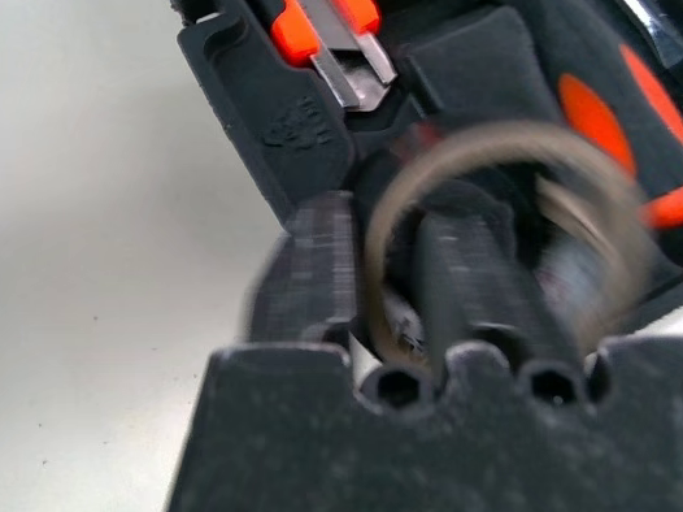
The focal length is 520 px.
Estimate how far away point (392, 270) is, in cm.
9.5
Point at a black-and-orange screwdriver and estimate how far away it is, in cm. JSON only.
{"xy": [614, 102], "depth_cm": 12.6}
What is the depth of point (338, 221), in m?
0.090
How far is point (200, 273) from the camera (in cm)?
12.7
